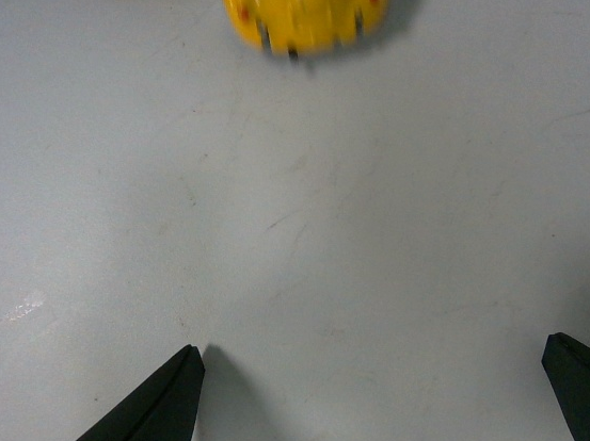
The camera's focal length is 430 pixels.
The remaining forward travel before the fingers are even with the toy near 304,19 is 4.7 centimetres.
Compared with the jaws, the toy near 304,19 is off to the left.
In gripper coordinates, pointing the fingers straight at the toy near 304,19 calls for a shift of 1.2 centimetres left and 6.8 centimetres up.
